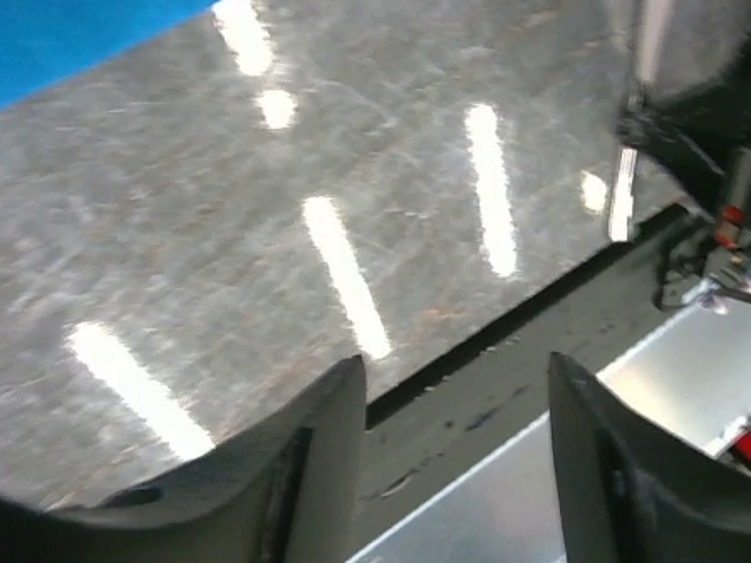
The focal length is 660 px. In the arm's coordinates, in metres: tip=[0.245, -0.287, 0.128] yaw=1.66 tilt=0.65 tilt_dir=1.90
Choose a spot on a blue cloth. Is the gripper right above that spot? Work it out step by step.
Blue cloth: at (29, 0)
Spot straight below the gripper: (247, 148)
Gap right in the picture ≈ -0.045 m
Gap up in the picture ≈ 0.064 m
Picture right, in the arm's axes = (cos(yaw), sin(yaw)) = (cos(1.66), sin(1.66)) = (-0.089, 0.996)
Picture up, in the arm's axes = (-sin(yaw), cos(yaw)) = (-0.996, -0.089)
Move = gap right × picture right + gap up × picture up = -0.045 × (-0.089, 0.996) + 0.064 × (-0.996, -0.089) = (-0.060, -0.051) m
New position = tip + move = (0.245, -0.287) + (-0.060, -0.051) = (0.185, -0.338) m
Length of the move = √((-0.060)² + (-0.051)²) = 0.079 m
Lined up (within 0.02 m)? 0.079 ≥ 0.02, so no
